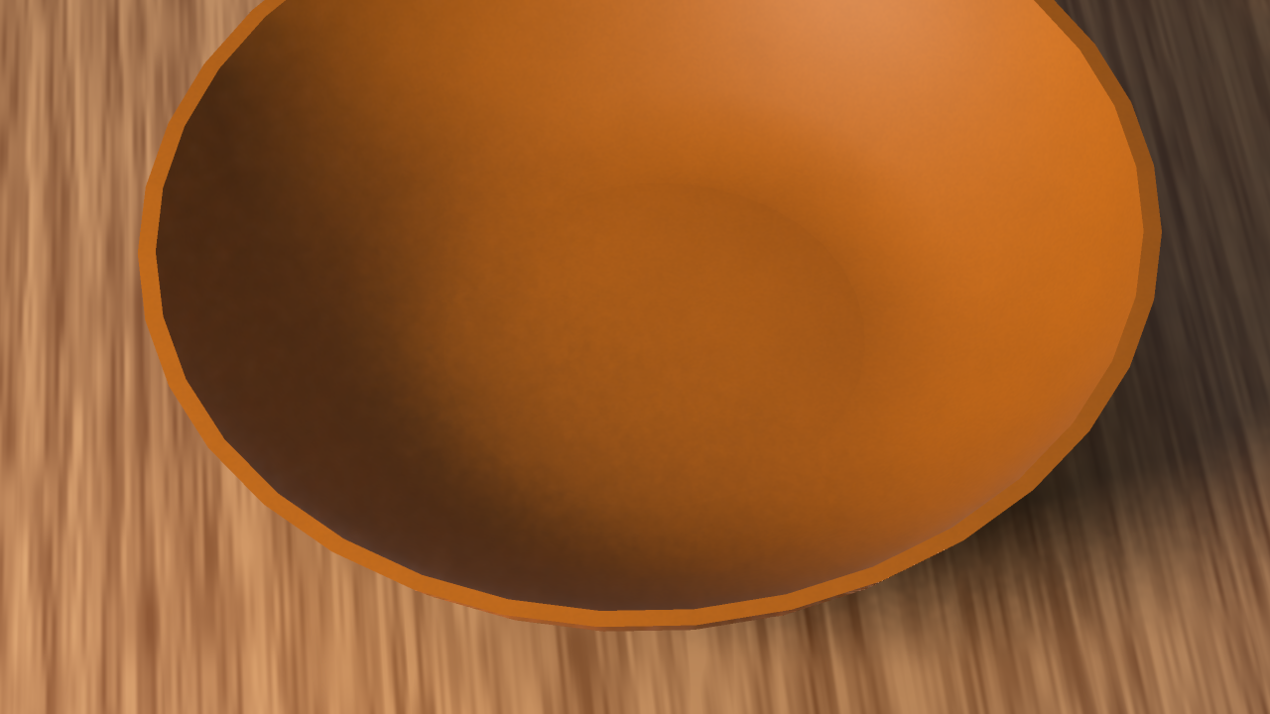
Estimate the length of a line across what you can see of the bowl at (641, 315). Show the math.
Real size ≈ 16.4 cm
Edges: (145, 315), (1147, 315)
Apparent size = 1147 − 145 = 1002 px
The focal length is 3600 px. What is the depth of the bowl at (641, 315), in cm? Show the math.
Depth = focal length × real size ÷ apparent size = 3600 × 16.4 ÷ 1002 = 58.9 cm
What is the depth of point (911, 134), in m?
0.647
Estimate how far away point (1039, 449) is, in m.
0.576
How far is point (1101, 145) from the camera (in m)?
0.617
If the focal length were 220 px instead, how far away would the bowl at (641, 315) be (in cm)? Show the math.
Depth = focal length × real size ÷ apparent size = 220 × 16.4 ÷ 1002 = 3.6 cm
